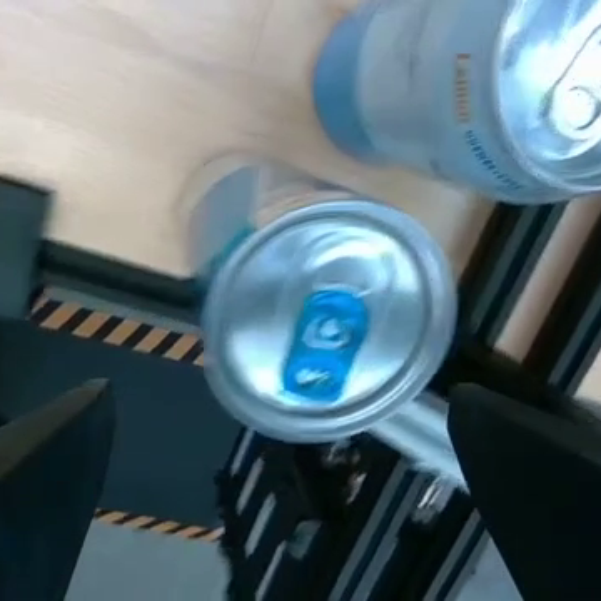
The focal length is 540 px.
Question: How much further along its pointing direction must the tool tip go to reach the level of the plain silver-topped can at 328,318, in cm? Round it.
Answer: It's 1 cm.

